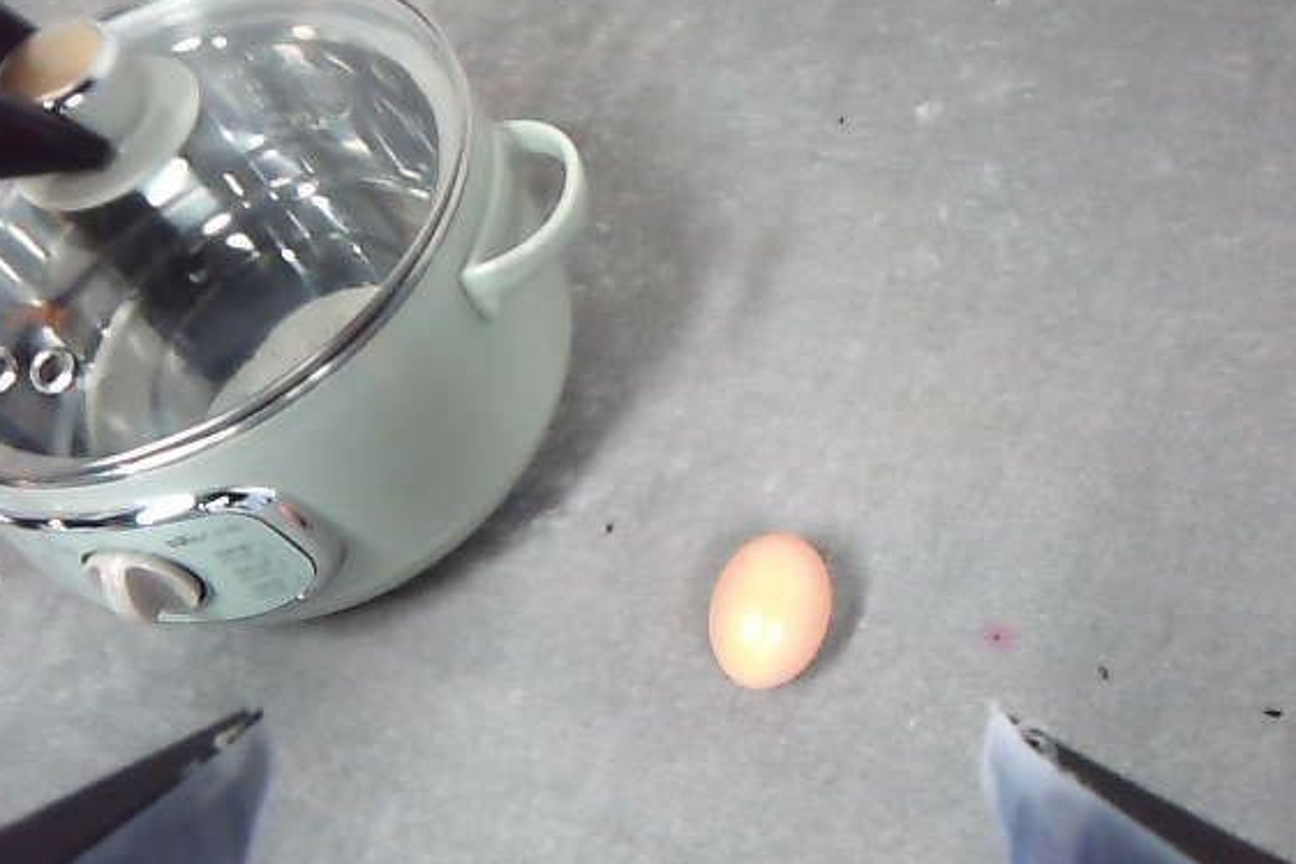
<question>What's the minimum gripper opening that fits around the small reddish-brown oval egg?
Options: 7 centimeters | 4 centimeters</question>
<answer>4 centimeters</answer>
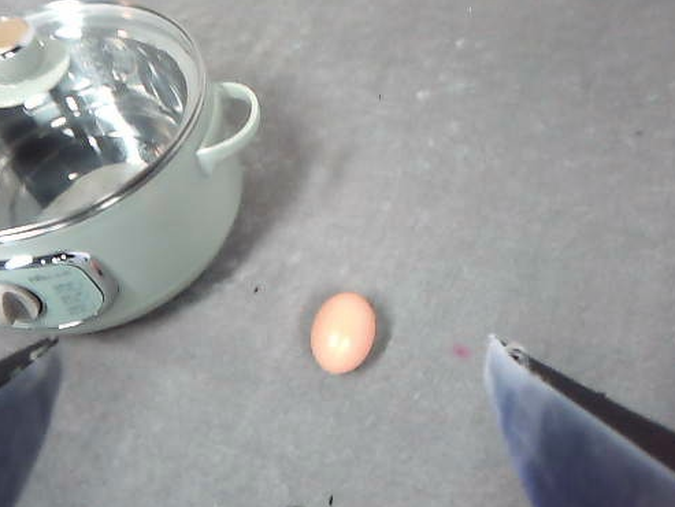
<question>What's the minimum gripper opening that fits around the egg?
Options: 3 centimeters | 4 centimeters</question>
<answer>4 centimeters</answer>
